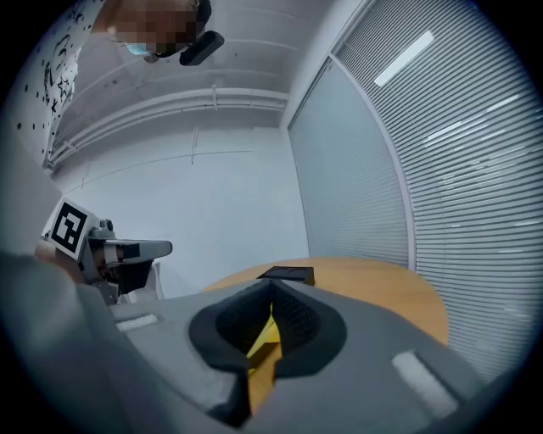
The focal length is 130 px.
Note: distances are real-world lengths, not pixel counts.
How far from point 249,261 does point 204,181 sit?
3.474 ft

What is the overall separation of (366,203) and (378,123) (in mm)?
493

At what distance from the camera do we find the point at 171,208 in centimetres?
124.5

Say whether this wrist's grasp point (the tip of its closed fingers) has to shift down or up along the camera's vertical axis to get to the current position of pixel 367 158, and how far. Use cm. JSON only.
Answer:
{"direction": "up", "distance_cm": 41.1}

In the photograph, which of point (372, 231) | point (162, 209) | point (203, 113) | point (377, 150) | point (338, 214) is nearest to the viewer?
point (377, 150)

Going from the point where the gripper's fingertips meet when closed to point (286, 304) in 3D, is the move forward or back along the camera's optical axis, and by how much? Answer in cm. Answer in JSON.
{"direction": "back", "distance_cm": 2.3}

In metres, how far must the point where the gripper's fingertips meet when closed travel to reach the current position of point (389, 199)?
0.815

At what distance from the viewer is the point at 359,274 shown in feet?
1.707

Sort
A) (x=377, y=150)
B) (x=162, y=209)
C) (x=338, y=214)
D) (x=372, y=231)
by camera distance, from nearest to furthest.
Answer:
(x=377, y=150), (x=372, y=231), (x=338, y=214), (x=162, y=209)

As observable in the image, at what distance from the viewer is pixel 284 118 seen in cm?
153.2

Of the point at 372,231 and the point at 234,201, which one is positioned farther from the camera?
the point at 234,201

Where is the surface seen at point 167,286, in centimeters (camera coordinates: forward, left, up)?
(111.1, 119.9, -80.9)

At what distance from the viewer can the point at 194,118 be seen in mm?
1421

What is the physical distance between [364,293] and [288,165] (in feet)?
5.238

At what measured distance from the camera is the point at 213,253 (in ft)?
4.255

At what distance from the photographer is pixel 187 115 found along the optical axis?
140.1cm

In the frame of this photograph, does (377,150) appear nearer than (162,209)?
Yes

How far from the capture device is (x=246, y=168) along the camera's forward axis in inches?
59.17

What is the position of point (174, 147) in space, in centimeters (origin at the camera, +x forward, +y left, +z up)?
(131.8, 128.1, 88.3)

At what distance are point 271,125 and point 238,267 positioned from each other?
197.5 centimetres

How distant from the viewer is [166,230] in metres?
1.201

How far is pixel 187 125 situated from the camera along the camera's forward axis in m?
1.389

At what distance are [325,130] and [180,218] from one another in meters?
1.709

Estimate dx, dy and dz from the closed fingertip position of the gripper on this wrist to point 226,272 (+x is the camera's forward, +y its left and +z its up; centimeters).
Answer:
(119.7, 49.6, -57.8)

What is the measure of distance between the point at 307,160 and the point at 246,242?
111.9cm

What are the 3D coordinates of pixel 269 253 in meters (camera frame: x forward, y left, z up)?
(1.434, 0.037, -0.442)

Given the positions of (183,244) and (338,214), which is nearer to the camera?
(338,214)
